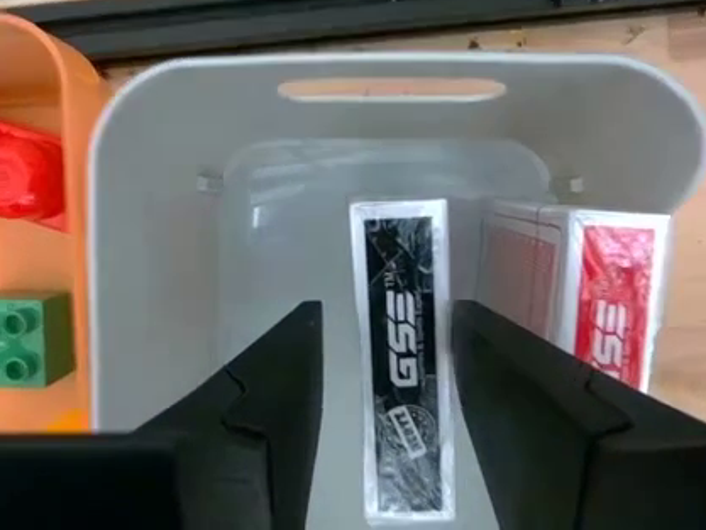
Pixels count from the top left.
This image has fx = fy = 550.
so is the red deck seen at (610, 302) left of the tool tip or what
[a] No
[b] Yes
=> [a]
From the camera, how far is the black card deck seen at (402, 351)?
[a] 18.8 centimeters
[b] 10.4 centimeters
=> [b]
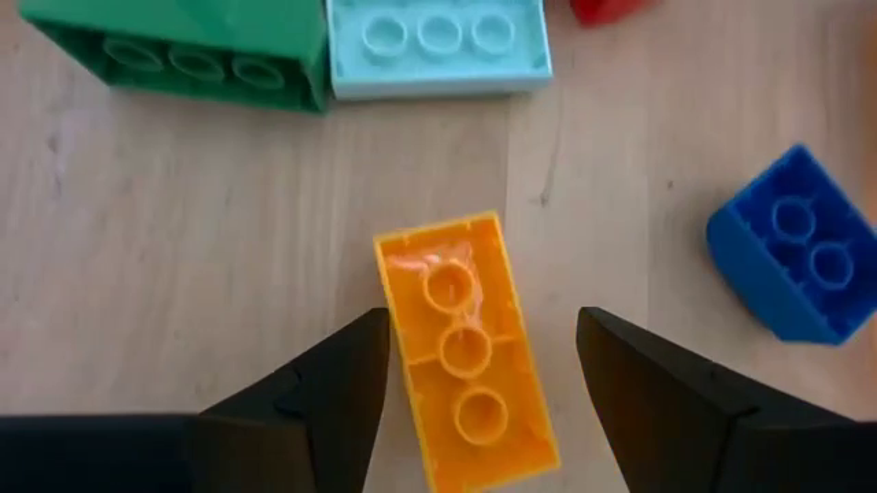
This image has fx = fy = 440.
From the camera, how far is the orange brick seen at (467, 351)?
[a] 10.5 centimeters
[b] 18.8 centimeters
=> [a]
